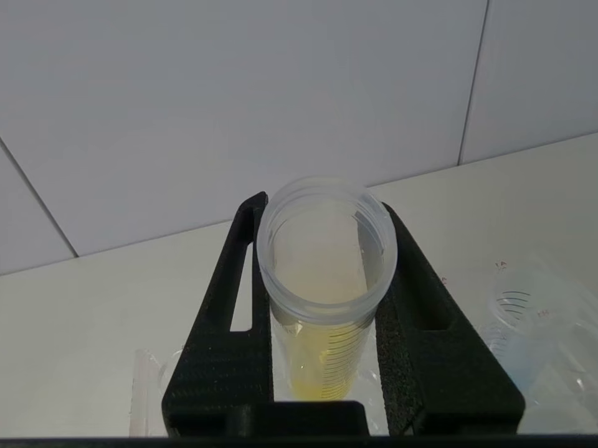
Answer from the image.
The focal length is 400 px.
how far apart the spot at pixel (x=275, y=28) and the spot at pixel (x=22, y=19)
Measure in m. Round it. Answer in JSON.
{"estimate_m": 0.17}
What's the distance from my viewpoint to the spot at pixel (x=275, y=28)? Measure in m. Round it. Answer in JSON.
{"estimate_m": 0.30}
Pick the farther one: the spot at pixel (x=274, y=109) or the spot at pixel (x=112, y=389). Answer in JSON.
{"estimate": "spot at pixel (x=274, y=109)"}
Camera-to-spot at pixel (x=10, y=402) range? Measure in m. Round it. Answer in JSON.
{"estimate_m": 0.28}
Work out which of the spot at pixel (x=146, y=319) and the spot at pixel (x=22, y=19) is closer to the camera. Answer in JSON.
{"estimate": "spot at pixel (x=22, y=19)"}
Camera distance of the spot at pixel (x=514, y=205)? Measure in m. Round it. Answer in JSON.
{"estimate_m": 0.38}
